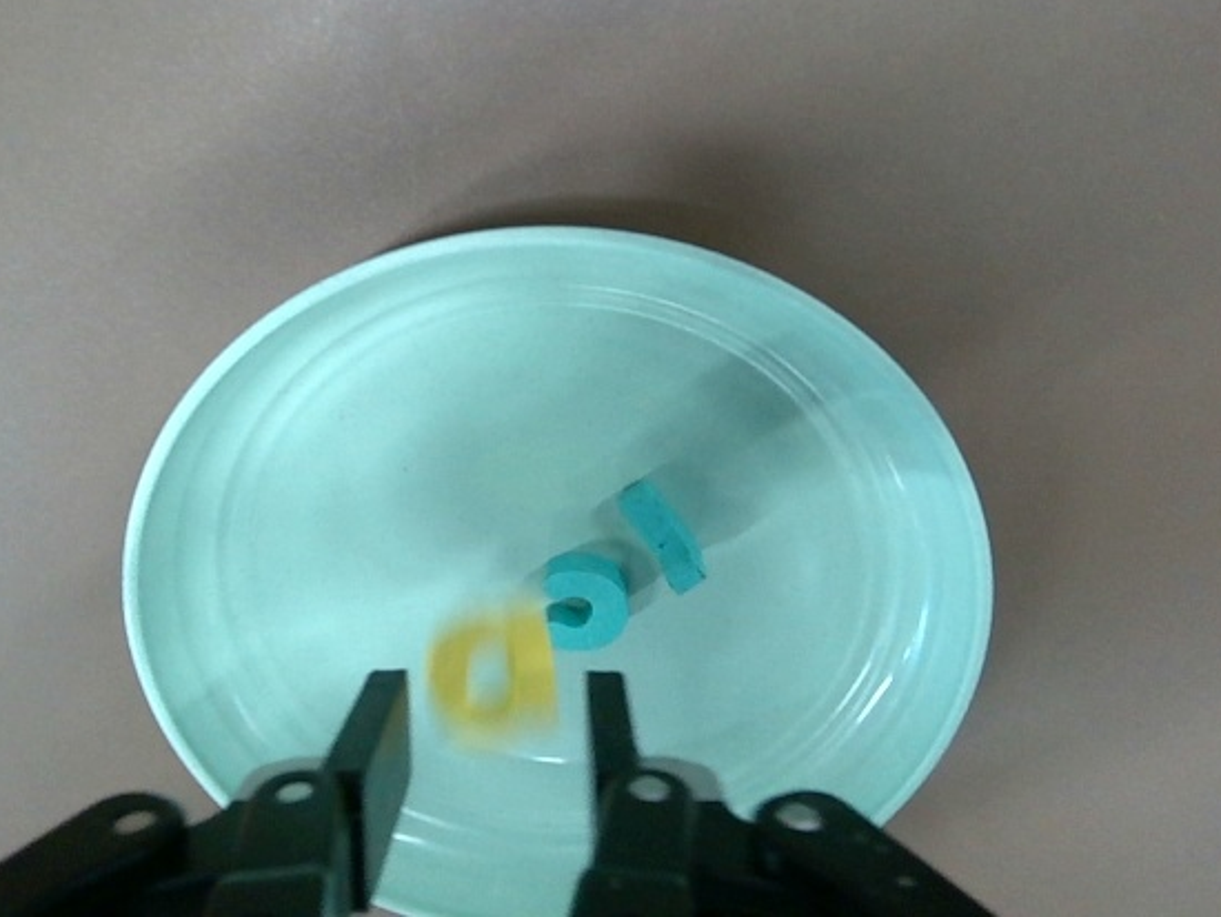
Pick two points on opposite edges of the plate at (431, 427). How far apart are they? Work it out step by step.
True size ≈ 18.8 cm
Opposite edges: (142, 680), (954, 443)
Size in the image = √((954 - 142)² + (680 - 443)²) = 846 px
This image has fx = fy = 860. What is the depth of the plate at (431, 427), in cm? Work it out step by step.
Distance = focal length · true size / size in the image = 860 · 18.8 / 846 = 19.1 cm
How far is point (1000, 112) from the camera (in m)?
0.173
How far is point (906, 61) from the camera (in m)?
0.170
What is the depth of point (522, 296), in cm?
18.1
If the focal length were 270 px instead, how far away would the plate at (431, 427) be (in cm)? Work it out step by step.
Distance = focal length · true size / size in the image = 270 · 18.8 / 846 = 6.0 cm
